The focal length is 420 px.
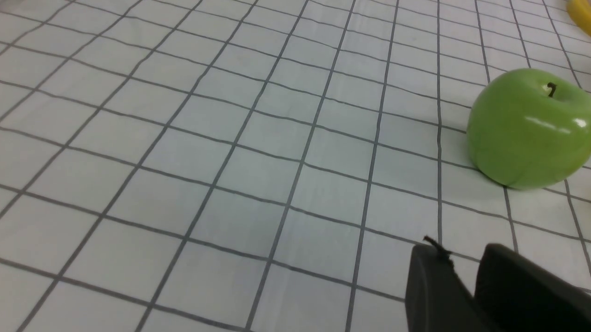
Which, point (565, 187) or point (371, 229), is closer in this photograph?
point (371, 229)

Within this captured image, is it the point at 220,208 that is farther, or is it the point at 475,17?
the point at 475,17

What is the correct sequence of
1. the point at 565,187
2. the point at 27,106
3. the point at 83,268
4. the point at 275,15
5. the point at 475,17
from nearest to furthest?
the point at 83,268 < the point at 27,106 < the point at 565,187 < the point at 275,15 < the point at 475,17

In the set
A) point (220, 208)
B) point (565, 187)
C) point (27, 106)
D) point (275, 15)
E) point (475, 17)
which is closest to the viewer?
point (220, 208)

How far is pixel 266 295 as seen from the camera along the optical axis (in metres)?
0.211

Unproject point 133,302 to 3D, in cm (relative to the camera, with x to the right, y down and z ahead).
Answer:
(-7.7, 6.5, 19.9)

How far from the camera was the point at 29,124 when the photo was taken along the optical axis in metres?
0.265

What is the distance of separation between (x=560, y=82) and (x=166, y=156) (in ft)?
0.854

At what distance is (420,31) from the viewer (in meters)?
0.442

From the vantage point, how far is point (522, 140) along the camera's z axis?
0.266 m

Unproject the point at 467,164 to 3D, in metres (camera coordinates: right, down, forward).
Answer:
(0.125, -0.001, 0.307)

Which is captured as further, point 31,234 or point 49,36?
point 49,36

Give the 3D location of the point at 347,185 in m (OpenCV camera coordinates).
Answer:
(0.034, 0.013, 0.271)

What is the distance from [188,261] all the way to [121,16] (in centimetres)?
25.0

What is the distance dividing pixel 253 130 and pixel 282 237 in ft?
0.294

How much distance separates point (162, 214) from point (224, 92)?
119 mm

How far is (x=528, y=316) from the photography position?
8.9 centimetres

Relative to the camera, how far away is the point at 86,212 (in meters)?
0.228

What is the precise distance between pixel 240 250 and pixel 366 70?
215 mm

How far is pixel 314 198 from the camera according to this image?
26.0 centimetres

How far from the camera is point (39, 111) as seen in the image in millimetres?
273

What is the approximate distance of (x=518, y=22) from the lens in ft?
1.661

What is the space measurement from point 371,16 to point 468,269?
298mm
